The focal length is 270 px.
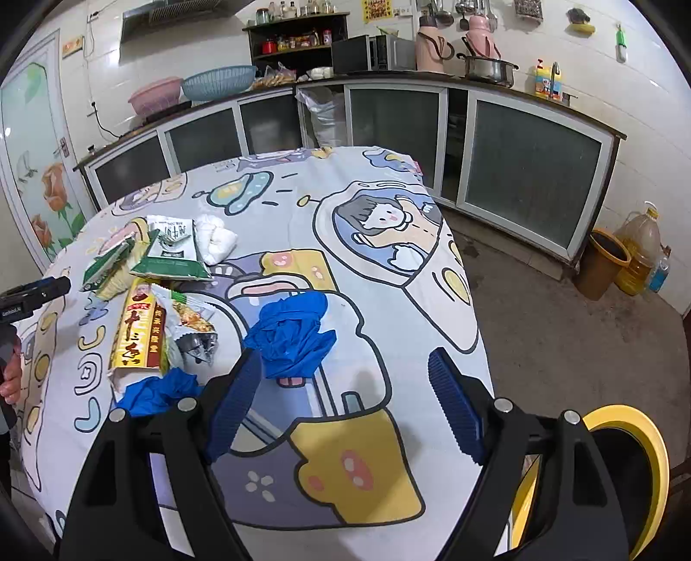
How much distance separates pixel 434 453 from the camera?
130mm

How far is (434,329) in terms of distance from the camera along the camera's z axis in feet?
0.659

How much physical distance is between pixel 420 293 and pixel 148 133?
4.889 ft

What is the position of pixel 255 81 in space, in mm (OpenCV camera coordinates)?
(-614, -1366, 1366)

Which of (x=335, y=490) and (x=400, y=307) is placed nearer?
(x=335, y=490)

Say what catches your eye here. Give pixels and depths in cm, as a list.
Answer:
- crumpled blue plastic glove (291, 335): 17.4 cm
- cartoon-print cloth counter (388, 302): 22.2 cm

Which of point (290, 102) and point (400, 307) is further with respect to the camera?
point (290, 102)

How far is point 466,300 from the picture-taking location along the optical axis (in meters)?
0.248

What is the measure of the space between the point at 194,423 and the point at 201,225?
0.893 feet

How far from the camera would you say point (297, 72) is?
5.283 ft

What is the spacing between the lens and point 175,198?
17.78 inches

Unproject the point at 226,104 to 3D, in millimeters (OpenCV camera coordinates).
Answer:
(-672, -999, 1151)

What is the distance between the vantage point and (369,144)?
1334mm

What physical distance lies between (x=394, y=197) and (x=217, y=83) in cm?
151.7

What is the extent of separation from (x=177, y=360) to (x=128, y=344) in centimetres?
4.7

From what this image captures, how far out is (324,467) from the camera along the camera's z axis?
0.129 meters

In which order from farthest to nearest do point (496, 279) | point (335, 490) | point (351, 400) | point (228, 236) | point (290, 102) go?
point (290, 102) > point (496, 279) > point (228, 236) > point (351, 400) > point (335, 490)

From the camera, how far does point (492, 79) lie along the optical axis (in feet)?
2.371
